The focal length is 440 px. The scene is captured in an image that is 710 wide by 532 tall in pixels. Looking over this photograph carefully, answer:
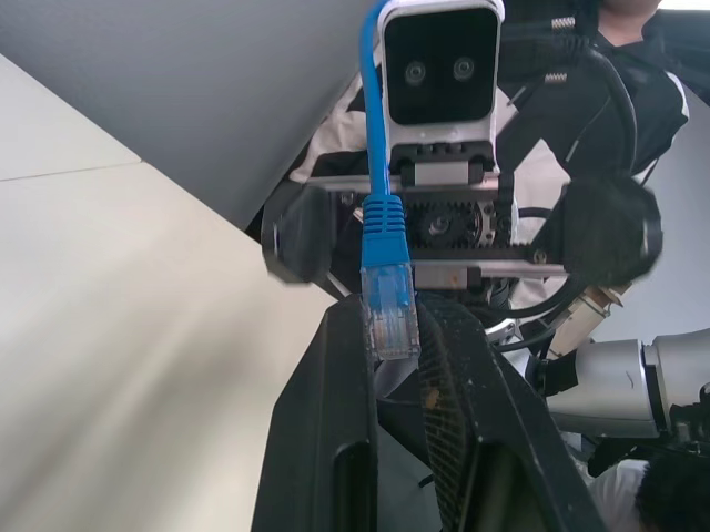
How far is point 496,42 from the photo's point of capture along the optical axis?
0.482ft

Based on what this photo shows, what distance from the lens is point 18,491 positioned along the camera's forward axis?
0.229 metres

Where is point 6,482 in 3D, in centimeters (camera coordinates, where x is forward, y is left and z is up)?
(22.8, 18.5, -11.4)

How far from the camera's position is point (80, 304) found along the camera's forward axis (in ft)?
1.184

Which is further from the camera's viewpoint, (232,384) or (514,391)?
(232,384)

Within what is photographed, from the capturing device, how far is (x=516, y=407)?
0.064m

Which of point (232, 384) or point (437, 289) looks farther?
point (232, 384)

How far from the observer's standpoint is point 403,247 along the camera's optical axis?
107 millimetres

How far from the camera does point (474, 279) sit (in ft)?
0.541

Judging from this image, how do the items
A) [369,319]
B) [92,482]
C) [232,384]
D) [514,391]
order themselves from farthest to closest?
1. [232,384]
2. [92,482]
3. [369,319]
4. [514,391]

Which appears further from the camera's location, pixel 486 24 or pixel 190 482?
pixel 190 482

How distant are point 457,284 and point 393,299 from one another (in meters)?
0.077

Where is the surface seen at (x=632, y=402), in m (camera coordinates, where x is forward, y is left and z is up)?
(0.294, -0.189, -0.092)

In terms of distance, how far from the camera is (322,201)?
0.164m

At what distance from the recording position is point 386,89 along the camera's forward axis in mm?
161

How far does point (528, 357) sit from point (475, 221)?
0.232 meters

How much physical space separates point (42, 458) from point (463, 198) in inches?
10.75

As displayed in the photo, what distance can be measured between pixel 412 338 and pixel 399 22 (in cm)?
11.7

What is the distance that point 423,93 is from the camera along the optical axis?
16.1 cm

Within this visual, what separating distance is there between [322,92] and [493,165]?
0.805m

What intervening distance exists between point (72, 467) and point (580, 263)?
29.2cm

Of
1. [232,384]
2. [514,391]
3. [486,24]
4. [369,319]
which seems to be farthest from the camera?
[232,384]

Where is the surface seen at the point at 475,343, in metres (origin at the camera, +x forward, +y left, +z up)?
(0.076, -0.021, -0.013)
